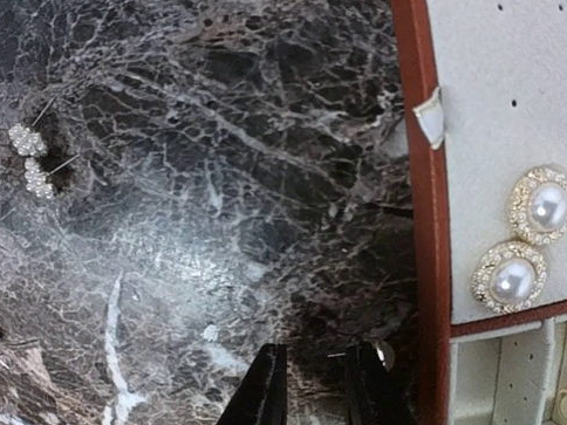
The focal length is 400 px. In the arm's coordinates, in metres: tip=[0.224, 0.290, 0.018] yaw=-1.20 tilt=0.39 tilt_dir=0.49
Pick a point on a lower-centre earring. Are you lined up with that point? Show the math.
Lower-centre earring: at (509, 278)
Where the gripper would land: (317, 345)
Error right in the picture ≈ 0.039 m
Error up in the picture ≈ 0.030 m
Picture right, in the arm's axes = (cos(yaw), sin(yaw)) = (cos(-1.20), sin(-1.20)) = (0.362, -0.932)
Picture up, in the arm's axes = (-sin(yaw), cos(yaw)) = (0.932, 0.362)
Move = error right * picture right + error up * picture up = 0.039 * (0.362, -0.932) + 0.030 * (0.932, 0.362) = (0.042, -0.025) m
Target = tip + move = (0.224, 0.290) + (0.042, -0.025) = (0.266, 0.265) m
Length of the move = sqrt(0.042^2 + (-0.025)^2) = 0.049 m
Lined up (within 0.02 m)? 0.049 >= 0.02, so no
